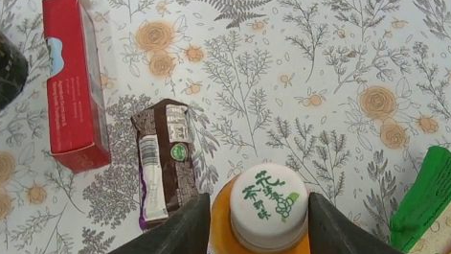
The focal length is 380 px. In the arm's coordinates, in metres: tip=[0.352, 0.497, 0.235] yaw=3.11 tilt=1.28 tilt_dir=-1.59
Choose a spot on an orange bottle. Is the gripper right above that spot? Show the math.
Orange bottle: pixel (259, 244)
Where the gripper would land: (258, 202)
Offset right in the image ~ 0.001 m
Offset up in the image ~ -0.017 m
Image right, in the arm's axes = (cos(yaw), sin(yaw)) = (cos(3.11), sin(3.11)) = (-1.000, 0.032)
Image up, in the arm's axes = (-sin(yaw), cos(yaw)) = (-0.032, -1.000)
Move = offset right * image right + offset up * image up = 0.001 * (-1.000, 0.032) + (-0.017) * (-0.032, -1.000) = (0.000, 0.017) m
Goal = tip + move = (0.352, 0.497) + (0.000, 0.017) = (0.352, 0.514) m
Length of the move = sqrt(0.000**2 + 0.017**2) = 0.017 m
Lined up (within 0.02 m)? 0.017 < 0.02, so yes
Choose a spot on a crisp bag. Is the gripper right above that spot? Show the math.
Crisp bag: pixel (447, 223)
Where the gripper would land: (258, 202)
Offset right in the image ~ 0.127 m
Offset up in the image ~ 0.016 m, after correcting for the viewing angle (in raw pixels, the point is below the landing spot)
Image right, in the arm's axes = (cos(yaw), sin(yaw)) = (cos(3.11), sin(3.11)) = (-1.000, 0.032)
Image up, in the arm's axes = (-sin(yaw), cos(yaw)) = (-0.032, -1.000)
Move = offset right * image right + offset up * image up = 0.127 * (-1.000, 0.032) + 0.016 * (-0.032, -1.000) = (-0.128, -0.012) m
Goal = tip + move = (0.352, 0.497) + (-0.128, -0.012) = (0.224, 0.485) m
Length of the move = sqrt((-0.128)**2 + (-0.012)**2) = 0.129 m
Lined up (within 0.02 m)? 0.129 >= 0.02, so no
